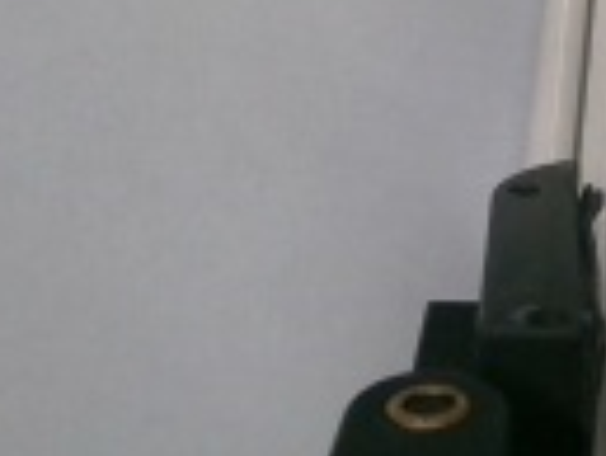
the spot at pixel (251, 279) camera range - 0.132 m
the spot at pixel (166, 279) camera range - 0.135 m
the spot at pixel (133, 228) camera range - 0.138 m
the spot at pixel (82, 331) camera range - 0.136 m
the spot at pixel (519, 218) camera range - 0.088 m
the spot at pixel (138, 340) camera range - 0.133 m
